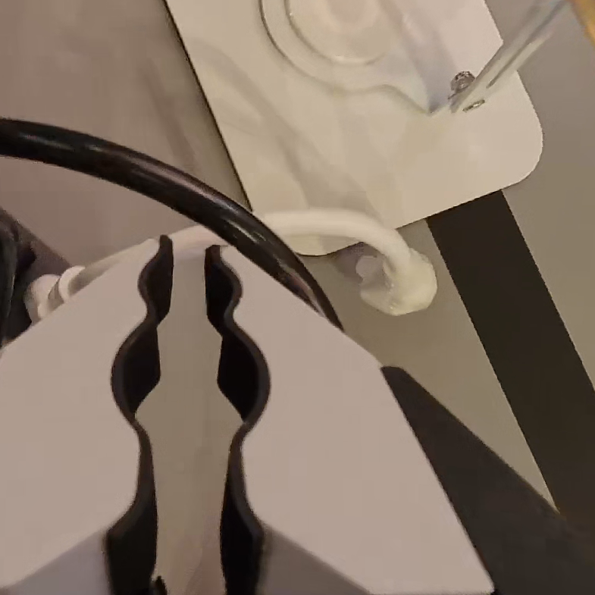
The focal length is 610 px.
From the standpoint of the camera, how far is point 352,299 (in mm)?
304

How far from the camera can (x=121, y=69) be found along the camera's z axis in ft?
0.932

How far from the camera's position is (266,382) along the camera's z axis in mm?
92

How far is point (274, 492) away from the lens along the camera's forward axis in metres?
0.075

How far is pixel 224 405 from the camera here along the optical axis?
0.900 ft

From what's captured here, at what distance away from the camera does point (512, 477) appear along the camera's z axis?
8.4 centimetres

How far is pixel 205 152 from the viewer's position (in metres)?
0.292

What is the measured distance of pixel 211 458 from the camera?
268mm

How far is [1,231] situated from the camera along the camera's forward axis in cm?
16.9
